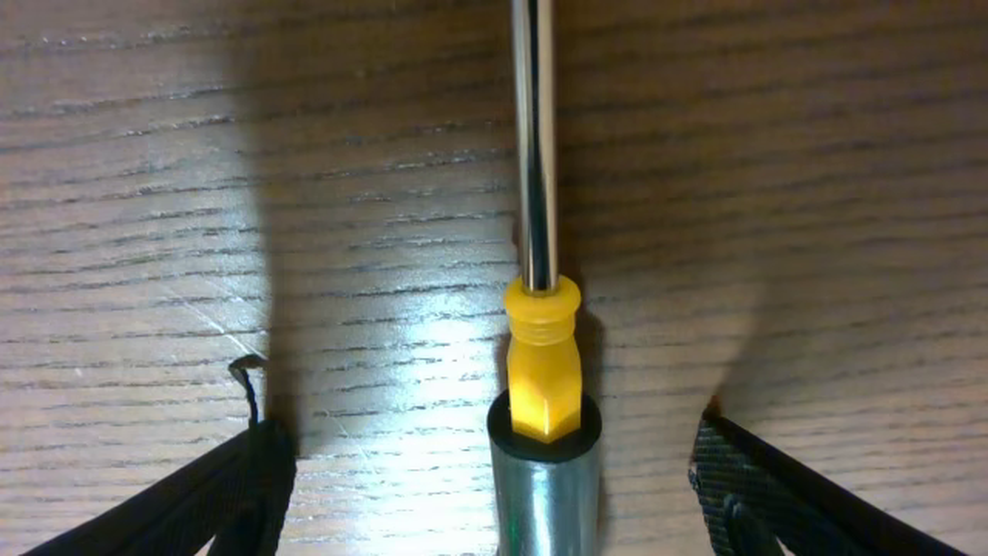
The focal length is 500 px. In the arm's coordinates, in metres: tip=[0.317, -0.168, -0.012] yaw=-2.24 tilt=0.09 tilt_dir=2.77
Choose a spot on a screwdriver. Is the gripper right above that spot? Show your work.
Screwdriver: pixel (544, 416)
Going straight down, the gripper lands at: (488, 459)
Offset right in the picture ≈ 0.008 m
Offset up in the picture ≈ 0.023 m
Picture right, in the arm's axes = (cos(yaw), sin(yaw)) = (cos(-2.24), sin(-2.24)) = (-0.620, -0.784)
Picture up, in the arm's axes = (-sin(yaw), cos(yaw)) = (0.784, -0.620)
Move = offset right × picture right + offset up × picture up = 0.008 × (-0.620, -0.784) + 0.023 × (0.784, -0.620) = (0.013, -0.021) m
New position = tip + move = (0.317, -0.168) + (0.013, -0.021) = (0.330, -0.189) m
Distance to move = √(0.013² + (-0.021)²) = 0.025 m
Lined up (within 0.02 m)? 0.025 ≥ 0.02, so no
